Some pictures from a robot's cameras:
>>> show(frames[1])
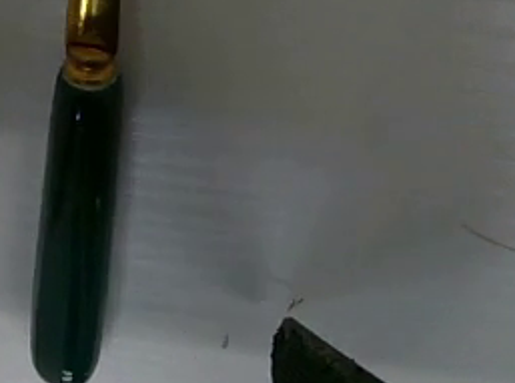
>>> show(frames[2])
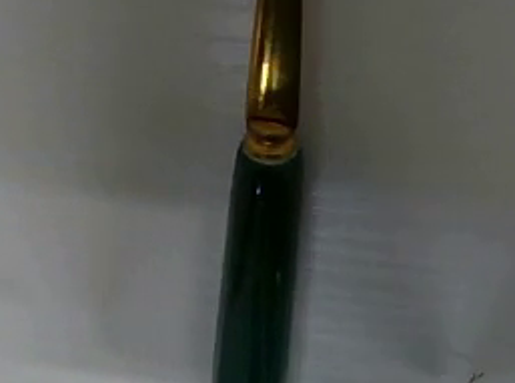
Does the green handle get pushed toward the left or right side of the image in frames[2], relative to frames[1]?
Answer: Right.
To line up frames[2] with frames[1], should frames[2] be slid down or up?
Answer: Up.
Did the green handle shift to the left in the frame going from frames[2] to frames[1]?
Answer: Yes.
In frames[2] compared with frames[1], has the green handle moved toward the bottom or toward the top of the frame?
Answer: Toward the bottom.
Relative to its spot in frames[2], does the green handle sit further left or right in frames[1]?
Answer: Left.
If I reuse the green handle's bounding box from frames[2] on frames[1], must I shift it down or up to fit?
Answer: Up.
